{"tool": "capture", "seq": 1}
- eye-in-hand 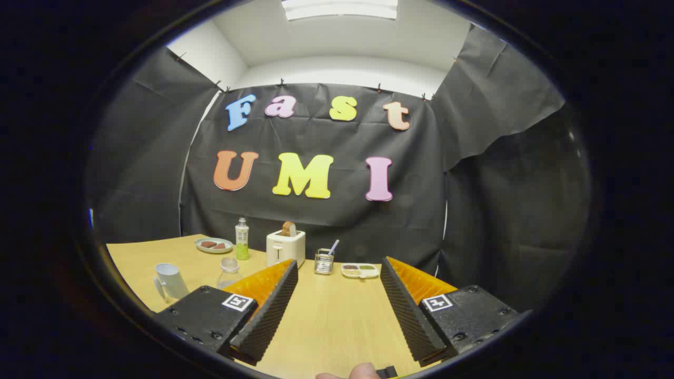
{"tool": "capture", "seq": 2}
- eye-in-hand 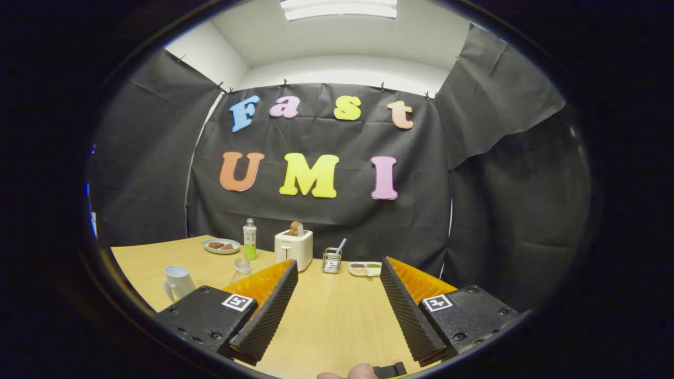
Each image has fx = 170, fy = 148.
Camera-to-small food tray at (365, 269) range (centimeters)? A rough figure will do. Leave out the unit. 64
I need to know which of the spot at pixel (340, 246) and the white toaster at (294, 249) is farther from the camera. spot at pixel (340, 246)
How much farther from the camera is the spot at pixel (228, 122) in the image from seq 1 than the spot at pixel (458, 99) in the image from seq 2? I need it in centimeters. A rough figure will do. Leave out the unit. 27
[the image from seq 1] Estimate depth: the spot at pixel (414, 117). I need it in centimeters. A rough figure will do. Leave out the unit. 102
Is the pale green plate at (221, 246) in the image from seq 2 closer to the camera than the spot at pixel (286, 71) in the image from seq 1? yes
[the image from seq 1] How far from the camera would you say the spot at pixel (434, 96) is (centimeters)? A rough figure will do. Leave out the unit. 97
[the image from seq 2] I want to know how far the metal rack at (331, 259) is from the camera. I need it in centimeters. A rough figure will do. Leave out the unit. 65
